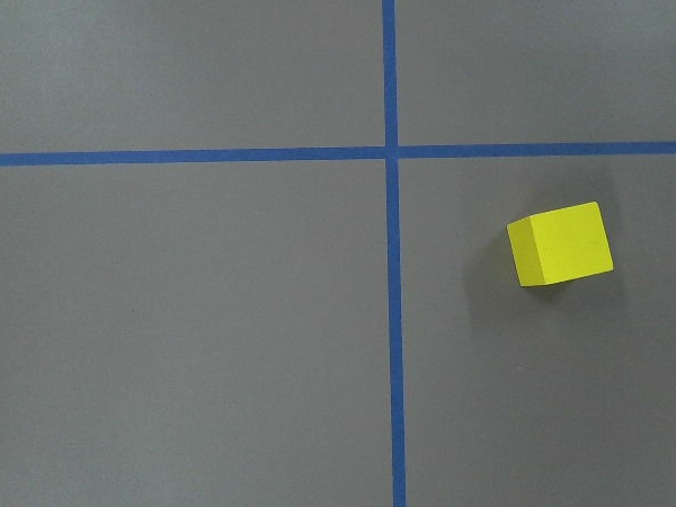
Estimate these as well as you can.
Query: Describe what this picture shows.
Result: A single yellow block sits on a plain grey surface marked with two crossing blue lines, seen from above.
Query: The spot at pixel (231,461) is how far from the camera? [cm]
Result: 40.8
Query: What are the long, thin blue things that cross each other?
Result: Straight lines marked on the surface
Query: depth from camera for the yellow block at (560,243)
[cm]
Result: 36.8
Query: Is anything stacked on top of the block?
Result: No, the top of the block is bare.
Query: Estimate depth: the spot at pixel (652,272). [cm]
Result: 41.6
